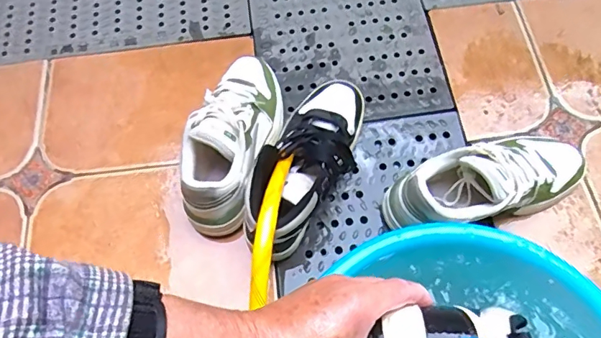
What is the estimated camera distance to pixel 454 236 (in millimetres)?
488

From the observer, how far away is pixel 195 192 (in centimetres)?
57.5

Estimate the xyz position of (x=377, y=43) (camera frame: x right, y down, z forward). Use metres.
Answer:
(0.127, -0.207, 0.777)

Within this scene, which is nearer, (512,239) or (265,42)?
(512,239)

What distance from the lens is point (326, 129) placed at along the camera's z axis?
0.624m

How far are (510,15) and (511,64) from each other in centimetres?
9.5

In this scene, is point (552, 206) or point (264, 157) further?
point (552, 206)

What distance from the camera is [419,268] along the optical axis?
0.493 meters

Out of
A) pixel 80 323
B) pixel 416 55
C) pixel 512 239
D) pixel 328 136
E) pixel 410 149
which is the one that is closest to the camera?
pixel 80 323

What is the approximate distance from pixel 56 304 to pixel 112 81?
1.981ft

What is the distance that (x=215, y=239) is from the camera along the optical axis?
63.5 cm

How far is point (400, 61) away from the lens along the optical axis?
75.8 centimetres

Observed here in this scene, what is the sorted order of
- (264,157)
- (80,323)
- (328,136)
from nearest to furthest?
(80,323), (264,157), (328,136)

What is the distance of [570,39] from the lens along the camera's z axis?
745mm

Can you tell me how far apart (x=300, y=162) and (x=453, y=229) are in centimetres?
21.2

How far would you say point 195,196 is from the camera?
1.898ft

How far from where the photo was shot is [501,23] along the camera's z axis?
0.764m

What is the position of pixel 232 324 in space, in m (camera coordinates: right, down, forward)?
(-0.042, 0.096, 0.290)

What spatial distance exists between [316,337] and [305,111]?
40.7 cm

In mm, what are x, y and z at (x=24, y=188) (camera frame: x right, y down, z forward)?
(-409, 28, 697)

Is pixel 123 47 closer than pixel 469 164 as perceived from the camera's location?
No

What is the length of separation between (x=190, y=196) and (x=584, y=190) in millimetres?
527

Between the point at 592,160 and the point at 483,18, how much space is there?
283mm
